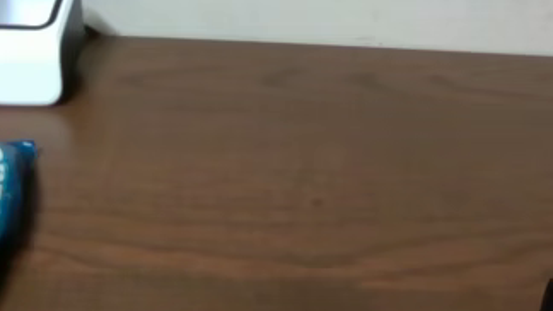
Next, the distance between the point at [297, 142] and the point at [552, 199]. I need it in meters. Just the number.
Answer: 0.186
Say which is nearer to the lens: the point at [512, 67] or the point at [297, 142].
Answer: point at [297, 142]
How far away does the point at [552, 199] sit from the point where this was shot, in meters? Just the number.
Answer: 0.400
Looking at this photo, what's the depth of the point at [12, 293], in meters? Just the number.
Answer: 0.300
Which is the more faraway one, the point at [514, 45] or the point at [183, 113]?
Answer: point at [514, 45]
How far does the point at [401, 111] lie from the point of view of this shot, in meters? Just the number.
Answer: 0.491
